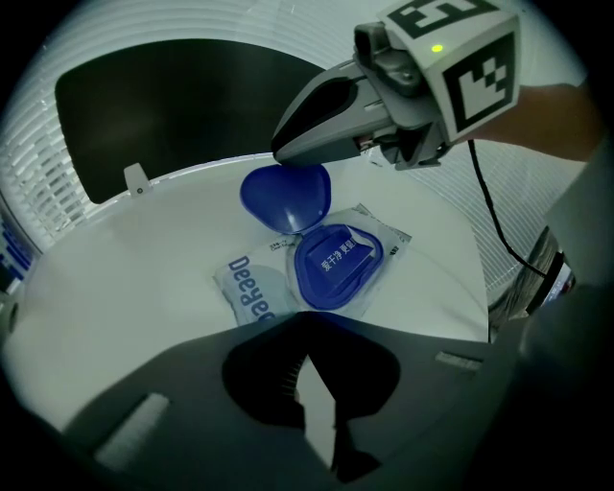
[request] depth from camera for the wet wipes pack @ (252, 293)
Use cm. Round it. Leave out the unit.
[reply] 11
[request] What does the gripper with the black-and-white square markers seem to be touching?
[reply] The raised blue lid
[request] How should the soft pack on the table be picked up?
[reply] Gently, by its sides, without squeezing hard
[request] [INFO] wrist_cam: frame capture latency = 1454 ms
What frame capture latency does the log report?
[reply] The log reports a frame capture latency of 1454 ms.
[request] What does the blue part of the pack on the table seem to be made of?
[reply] It seems to be made of smooth, hard plastic.
